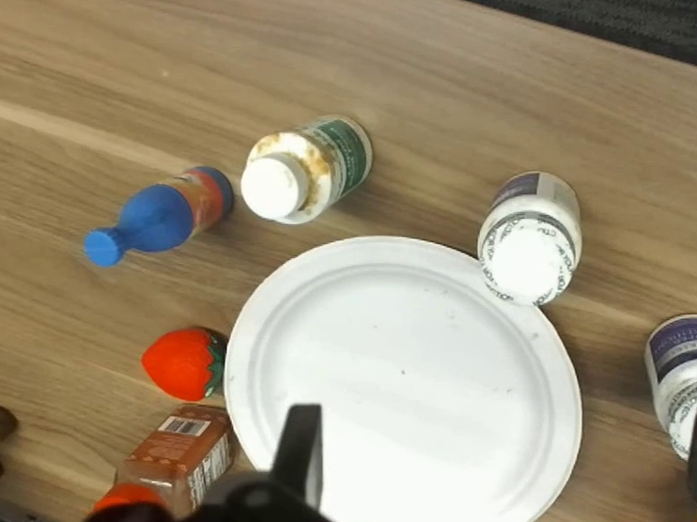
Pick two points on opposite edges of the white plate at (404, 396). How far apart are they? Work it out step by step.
Actual size ≈ 22.2 cm
Edge pixels: (255, 289), (559, 495)
Apparent size = √((559 - 255)² + (495 - 289)²) = 367 px
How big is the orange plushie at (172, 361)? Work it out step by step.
Actual size ≈ 5.1 cm
Edge pixels: (141, 358), (224, 367)
Apparent size = √((224 - 141)² + (367 - 358)²) = 83 px
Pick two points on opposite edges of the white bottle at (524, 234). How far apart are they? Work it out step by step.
Actual size ≈ 4.5 cm
Edge pixels: (485, 216), (579, 261)
Apparent size = √((579 - 485)² + (261 - 216)²) = 104 px
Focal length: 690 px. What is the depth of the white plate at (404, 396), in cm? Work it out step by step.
Distance from the camera = focal length · actual size / apparent size = 690 · 22.2 / 367 = 41.7 cm
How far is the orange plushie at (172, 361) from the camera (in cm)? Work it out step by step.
Distance from the camera = focal length · actual size / apparent size = 690 · 5.1 / 83 = 42.4 cm
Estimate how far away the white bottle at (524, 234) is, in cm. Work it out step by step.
Distance from the camera = focal length · actual size / apparent size = 690 · 4.5 / 104 = 29.9 cm
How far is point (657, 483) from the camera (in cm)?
41.3
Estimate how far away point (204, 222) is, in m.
0.38
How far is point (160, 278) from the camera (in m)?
0.44
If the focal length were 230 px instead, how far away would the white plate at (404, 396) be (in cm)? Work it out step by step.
Distance from the camera = focal length · actual size / apparent size = 230 · 22.2 / 367 = 13.9 cm
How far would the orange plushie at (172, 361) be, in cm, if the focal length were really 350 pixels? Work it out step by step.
Distance from the camera = focal length · actual size / apparent size = 350 · 5.1 / 83 = 21.5 cm
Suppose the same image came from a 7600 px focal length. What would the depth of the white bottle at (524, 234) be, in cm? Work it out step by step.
Distance from the camera = focal length · actual size / apparent size = 7600 · 4.5 / 104 = 328.8 cm
